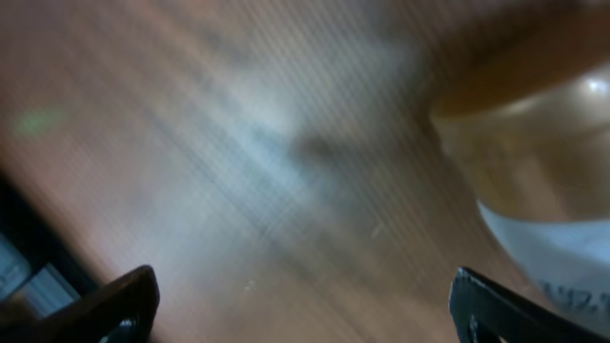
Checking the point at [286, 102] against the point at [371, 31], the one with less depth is the point at [371, 31].
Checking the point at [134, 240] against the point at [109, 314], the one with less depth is the point at [109, 314].
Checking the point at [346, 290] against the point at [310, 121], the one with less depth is the point at [310, 121].
